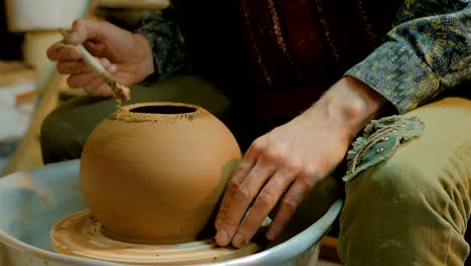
How much is the distance from the pot rim located at 157,116 to the clay pot located at 156,171?
a. 10.6 centimeters
b. 6.2 centimeters
c. 2.1 centimeters
d. 3.6 centimeters
b
For a two-finger grasp, how wide is the clay pot located at 156,171?
a. 16.2 centimeters
b. 7.4 centimeters
a
What's the depth to the pot rim located at 157,116?
a. 33.5 centimeters
b. 19.5 centimeters
c. 57.4 centimeters
d. 98.4 centimeters
d
What's the physical length of the pot rim located at 157,116?
a. 6.4 centimeters
b. 10.2 centimeters
c. 26.2 centimeters
d. 16.3 centimeters
b
